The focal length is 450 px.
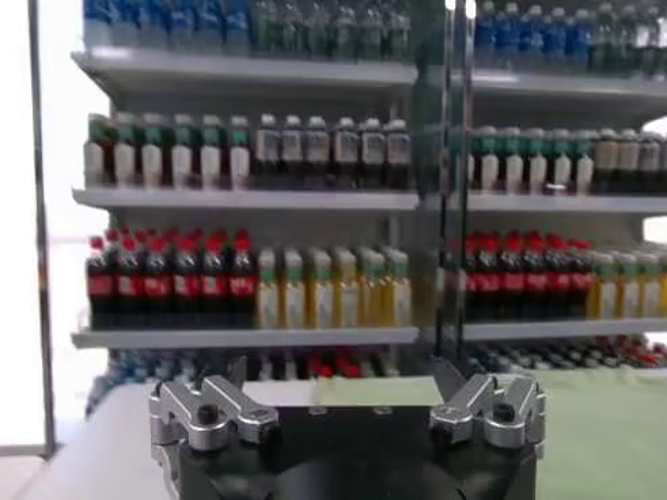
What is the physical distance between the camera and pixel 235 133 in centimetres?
115.2

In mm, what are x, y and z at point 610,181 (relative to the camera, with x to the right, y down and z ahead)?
(812, -201, 1348)

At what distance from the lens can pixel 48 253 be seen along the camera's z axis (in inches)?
38.42

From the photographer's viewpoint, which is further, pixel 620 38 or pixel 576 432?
pixel 620 38

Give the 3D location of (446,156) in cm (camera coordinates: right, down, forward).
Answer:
(27.1, -22.5, 110.3)

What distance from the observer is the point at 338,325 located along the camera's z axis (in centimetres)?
119.7

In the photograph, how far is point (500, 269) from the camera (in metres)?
1.268

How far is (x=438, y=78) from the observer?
111.3 cm

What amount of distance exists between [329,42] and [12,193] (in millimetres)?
1296

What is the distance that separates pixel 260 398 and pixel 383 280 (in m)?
0.686

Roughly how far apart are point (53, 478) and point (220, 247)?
79.8 cm

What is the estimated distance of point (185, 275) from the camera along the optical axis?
43.86 inches

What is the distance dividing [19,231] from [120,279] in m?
0.840

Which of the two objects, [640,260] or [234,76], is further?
[640,260]

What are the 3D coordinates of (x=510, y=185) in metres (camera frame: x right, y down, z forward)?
(0.495, -0.181, 1.285)

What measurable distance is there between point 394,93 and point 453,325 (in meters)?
0.672

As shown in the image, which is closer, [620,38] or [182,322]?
[182,322]

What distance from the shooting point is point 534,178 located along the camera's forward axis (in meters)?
1.295

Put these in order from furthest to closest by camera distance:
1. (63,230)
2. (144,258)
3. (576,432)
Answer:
(63,230)
(144,258)
(576,432)

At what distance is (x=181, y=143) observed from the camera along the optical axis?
112.8 centimetres

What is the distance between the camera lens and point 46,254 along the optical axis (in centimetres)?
97.6

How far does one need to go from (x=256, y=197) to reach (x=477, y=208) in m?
0.599

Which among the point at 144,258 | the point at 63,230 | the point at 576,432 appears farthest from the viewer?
the point at 63,230
